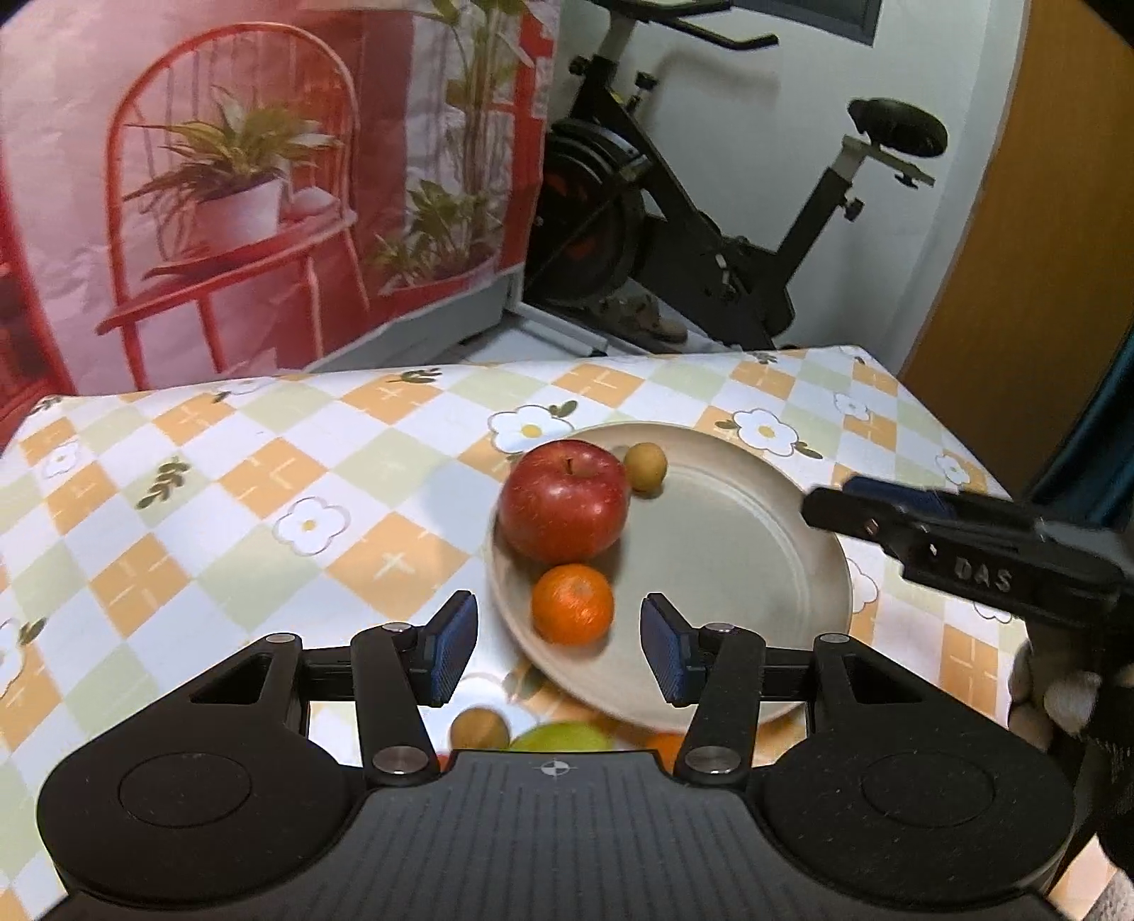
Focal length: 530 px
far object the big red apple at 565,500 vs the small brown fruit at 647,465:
small brown fruit
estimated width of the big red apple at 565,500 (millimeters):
58
